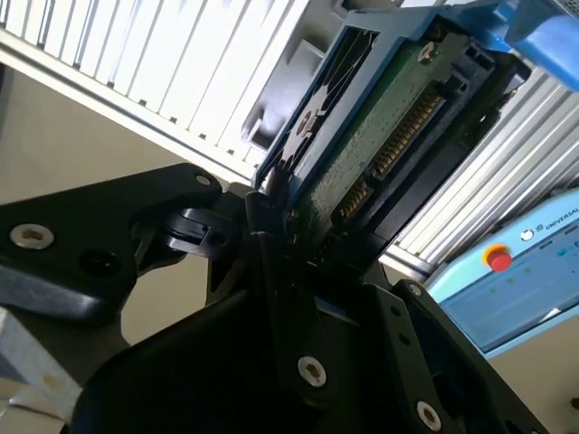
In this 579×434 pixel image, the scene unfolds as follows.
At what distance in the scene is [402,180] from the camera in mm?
96

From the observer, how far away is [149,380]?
59mm

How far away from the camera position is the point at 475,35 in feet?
0.278

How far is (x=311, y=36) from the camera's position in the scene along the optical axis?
0.393m

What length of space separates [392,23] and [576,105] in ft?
1.472

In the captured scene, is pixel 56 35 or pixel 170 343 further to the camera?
pixel 56 35

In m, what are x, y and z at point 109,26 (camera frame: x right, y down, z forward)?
(-0.200, -0.211, 0.395)

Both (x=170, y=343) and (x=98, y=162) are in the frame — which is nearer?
(x=170, y=343)

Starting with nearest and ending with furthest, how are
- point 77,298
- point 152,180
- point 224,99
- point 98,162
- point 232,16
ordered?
1. point 77,298
2. point 152,180
3. point 232,16
4. point 224,99
5. point 98,162

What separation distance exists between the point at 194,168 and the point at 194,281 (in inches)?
60.11

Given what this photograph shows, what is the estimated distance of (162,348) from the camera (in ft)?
0.212

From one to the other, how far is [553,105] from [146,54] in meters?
0.486

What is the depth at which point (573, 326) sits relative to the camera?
5.495 ft

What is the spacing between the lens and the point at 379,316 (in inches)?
3.64

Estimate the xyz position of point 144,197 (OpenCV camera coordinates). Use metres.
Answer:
(-0.037, -0.005, 0.092)

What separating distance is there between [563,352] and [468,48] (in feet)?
7.396

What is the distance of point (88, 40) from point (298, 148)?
0.383 metres

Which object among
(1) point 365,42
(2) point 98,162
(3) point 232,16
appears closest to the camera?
(1) point 365,42

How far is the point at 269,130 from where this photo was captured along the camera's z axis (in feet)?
1.437

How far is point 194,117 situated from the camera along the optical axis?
44.5 centimetres

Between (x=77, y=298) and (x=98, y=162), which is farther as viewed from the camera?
(x=98, y=162)

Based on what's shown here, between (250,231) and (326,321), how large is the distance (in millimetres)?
34

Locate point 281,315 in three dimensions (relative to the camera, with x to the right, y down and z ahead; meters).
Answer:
(-0.001, 0.021, 0.077)
